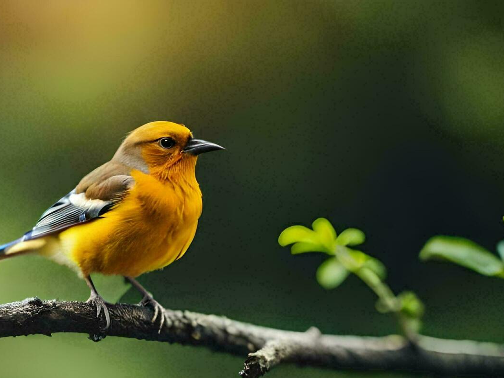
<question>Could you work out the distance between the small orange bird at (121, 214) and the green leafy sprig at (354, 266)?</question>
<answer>Approximately 11.5 cm.</answer>
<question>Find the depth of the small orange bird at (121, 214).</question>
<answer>Roughly 46.9 cm.</answer>
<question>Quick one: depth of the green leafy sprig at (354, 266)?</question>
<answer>Looks like 41.1 cm.</answer>
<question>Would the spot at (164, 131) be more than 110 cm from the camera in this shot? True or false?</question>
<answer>False</answer>
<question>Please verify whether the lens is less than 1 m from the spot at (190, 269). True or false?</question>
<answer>True</answer>
